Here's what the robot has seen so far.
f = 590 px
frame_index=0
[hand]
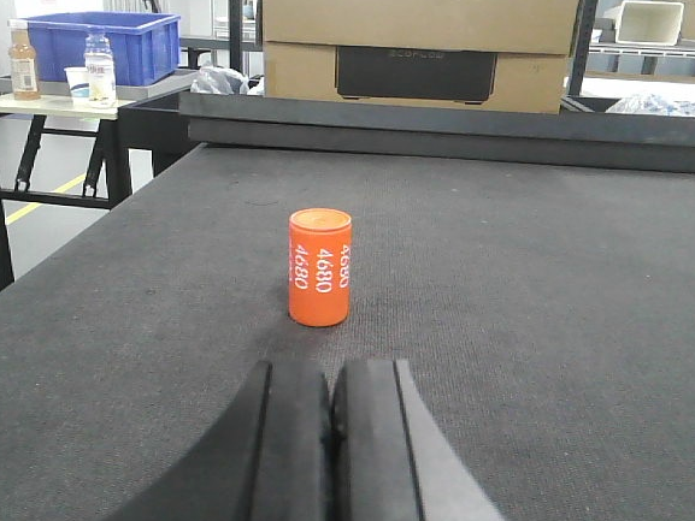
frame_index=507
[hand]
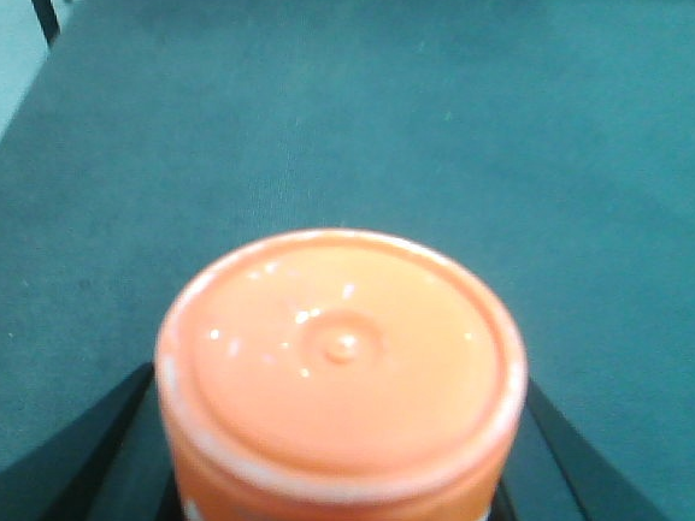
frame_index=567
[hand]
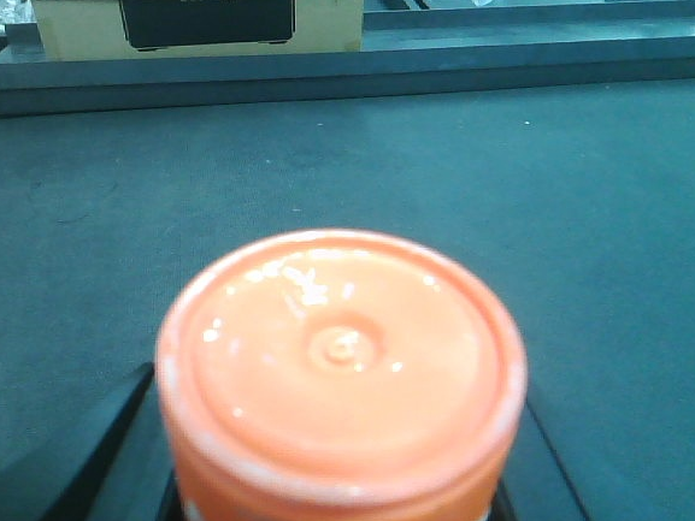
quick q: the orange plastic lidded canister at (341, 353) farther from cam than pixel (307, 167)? No
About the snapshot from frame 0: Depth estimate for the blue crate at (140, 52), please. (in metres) 1.487 metres
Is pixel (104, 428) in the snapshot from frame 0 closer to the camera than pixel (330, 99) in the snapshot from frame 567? Yes
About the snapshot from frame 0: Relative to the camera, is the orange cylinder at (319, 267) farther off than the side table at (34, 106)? No
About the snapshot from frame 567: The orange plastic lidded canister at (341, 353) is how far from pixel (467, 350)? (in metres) 0.018 metres
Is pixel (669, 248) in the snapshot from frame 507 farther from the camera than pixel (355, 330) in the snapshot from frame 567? Yes
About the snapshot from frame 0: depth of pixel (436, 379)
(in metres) 0.395 metres
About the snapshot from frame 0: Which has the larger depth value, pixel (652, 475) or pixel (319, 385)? Pixel (652, 475)
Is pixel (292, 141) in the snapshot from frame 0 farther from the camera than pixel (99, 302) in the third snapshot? Yes
